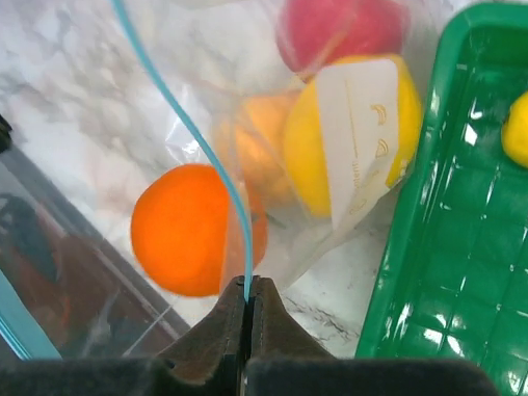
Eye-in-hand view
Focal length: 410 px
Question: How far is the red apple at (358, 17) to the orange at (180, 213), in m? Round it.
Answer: ~0.15 m.

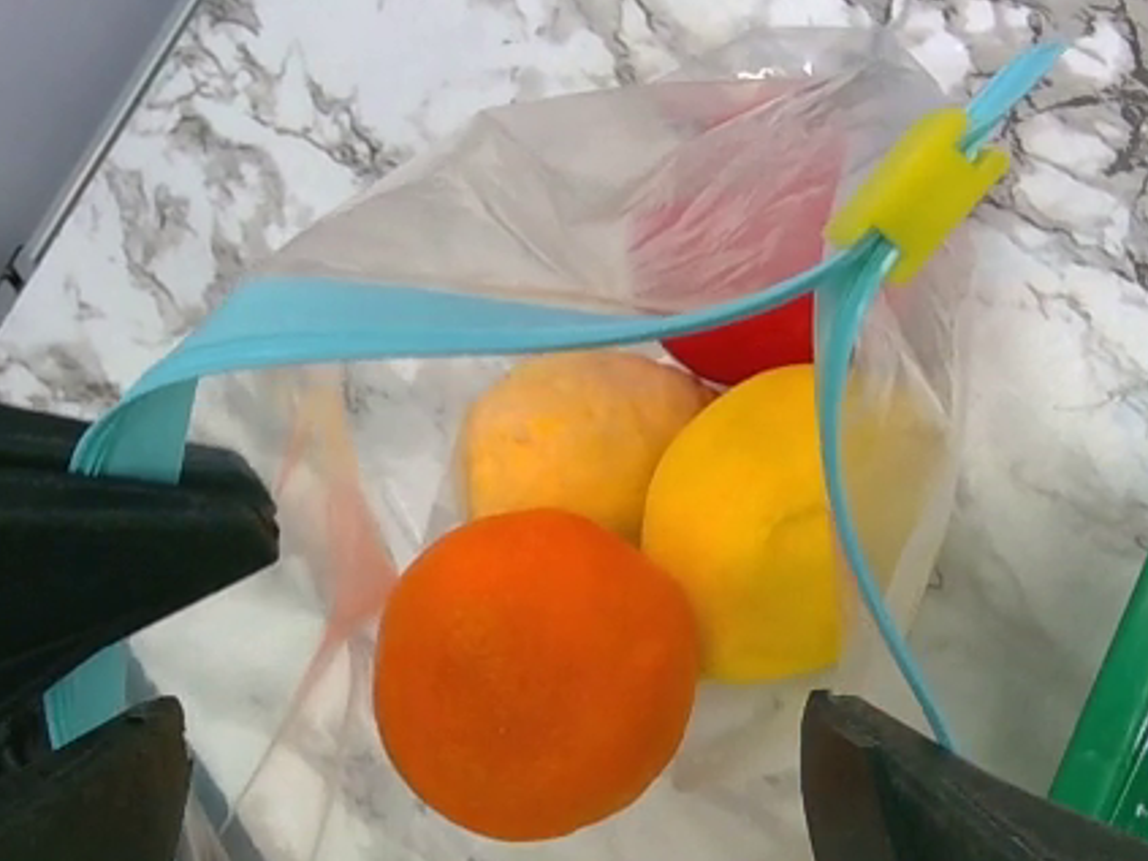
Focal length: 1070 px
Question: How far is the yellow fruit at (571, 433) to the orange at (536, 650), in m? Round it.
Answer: ~0.08 m.

